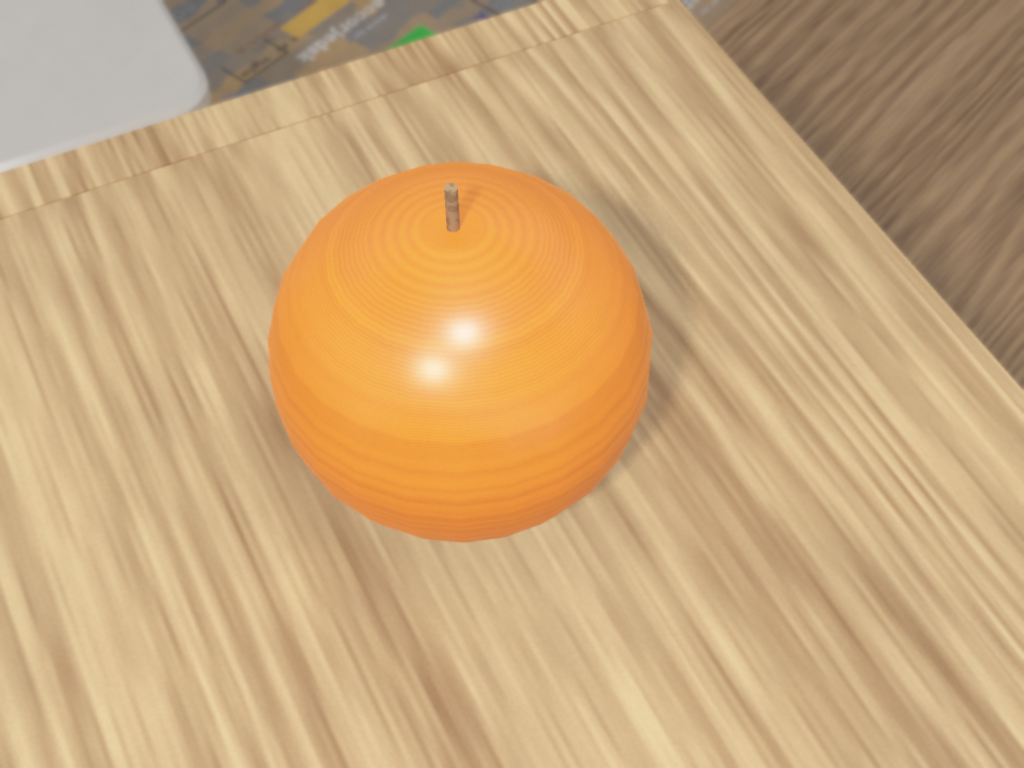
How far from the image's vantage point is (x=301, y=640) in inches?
12.72

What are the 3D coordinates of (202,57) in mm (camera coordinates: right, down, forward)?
(-401, -423, 2082)

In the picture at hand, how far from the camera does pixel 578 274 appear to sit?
297 millimetres

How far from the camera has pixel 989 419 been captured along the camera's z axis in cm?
35.6

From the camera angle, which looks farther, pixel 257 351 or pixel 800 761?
pixel 257 351

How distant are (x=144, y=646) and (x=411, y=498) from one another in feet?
0.22

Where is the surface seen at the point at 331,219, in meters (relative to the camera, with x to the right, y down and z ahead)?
(-0.035, -0.032, 0.311)

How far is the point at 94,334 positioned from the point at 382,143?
91mm

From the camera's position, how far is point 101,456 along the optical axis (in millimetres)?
353

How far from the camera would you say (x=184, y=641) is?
0.32m

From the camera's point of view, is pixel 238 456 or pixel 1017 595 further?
pixel 238 456

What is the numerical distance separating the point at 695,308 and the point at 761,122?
68 mm

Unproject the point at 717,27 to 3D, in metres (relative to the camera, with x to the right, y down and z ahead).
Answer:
(0.102, -0.178, 0.800)

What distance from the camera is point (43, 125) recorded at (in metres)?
1.32

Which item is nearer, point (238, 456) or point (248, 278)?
point (238, 456)

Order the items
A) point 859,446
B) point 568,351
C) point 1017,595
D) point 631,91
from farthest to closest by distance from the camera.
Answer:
point 631,91, point 859,446, point 1017,595, point 568,351

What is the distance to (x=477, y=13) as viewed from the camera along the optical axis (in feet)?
6.99

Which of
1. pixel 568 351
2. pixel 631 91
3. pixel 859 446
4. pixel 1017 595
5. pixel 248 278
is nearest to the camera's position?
pixel 568 351

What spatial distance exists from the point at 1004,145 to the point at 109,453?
0.52 meters

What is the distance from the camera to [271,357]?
1.028 feet

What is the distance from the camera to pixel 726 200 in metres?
0.40

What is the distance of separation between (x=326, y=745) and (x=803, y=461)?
0.391 feet

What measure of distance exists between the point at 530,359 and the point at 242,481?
89mm
